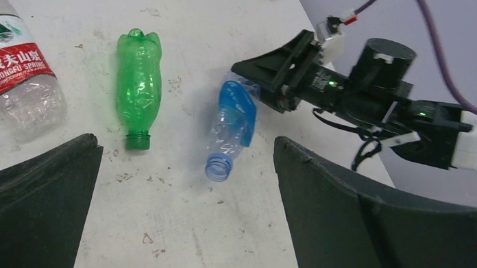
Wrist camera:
Operator: Seen from the camera, does reaching the blue bottle @ (234, 123) from its left put the hand between the green bottle @ (139, 86) and the blue bottle @ (234, 123)?
Robot: yes
Operator: Which way, right or left, would I slide the gripper in a photo edit to move it toward the green cap @ (137, 140)?
Robot: left
Operator: Which way should the gripper drift, left or right, to bump into the green cap @ (137, 140)?
Robot: left
Operator: To place a caption next to the blue bottle @ (234, 123) outside the gap between the blue bottle @ (234, 123) and the gripper, should it sit to the right or left of the blue bottle @ (234, 123)?
Robot: right
Operator: If the image is cropped to the columns between its right edge and the green bottle @ (139, 86)'s center, is the blue cap @ (219, 162)'s center inside the crop?
Robot: yes
